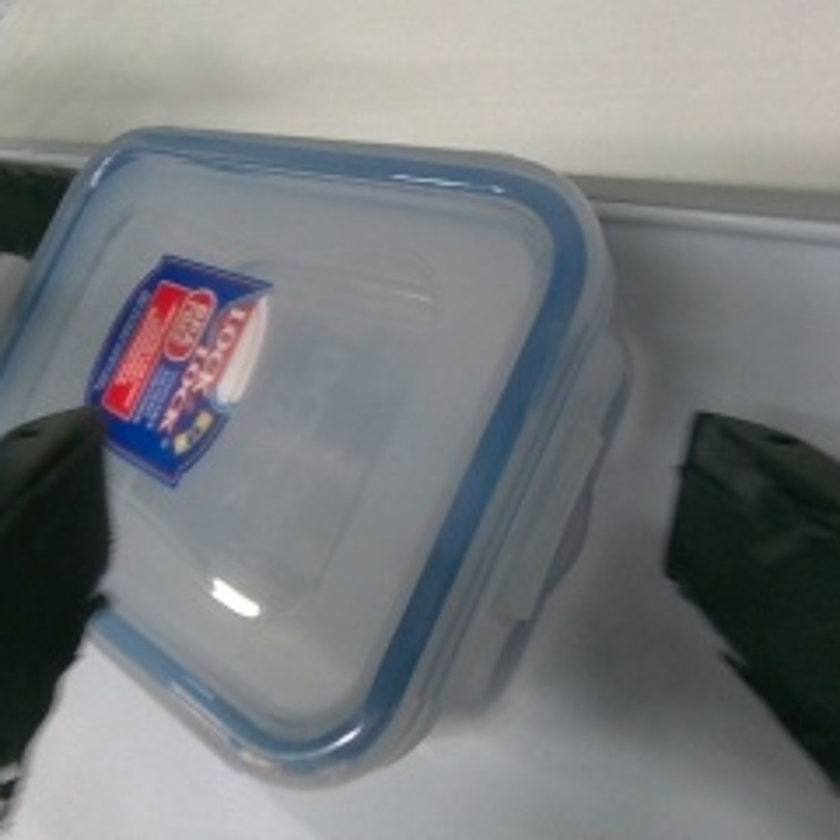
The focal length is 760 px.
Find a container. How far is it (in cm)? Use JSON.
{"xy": [316, 306], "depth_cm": 11.9}
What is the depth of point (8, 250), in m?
0.21
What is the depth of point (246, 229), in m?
0.13
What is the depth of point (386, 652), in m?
0.10
